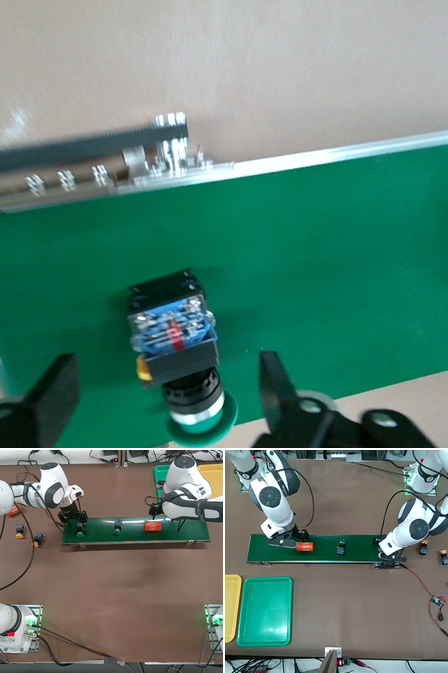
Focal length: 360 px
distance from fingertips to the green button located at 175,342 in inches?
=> 0.4 in
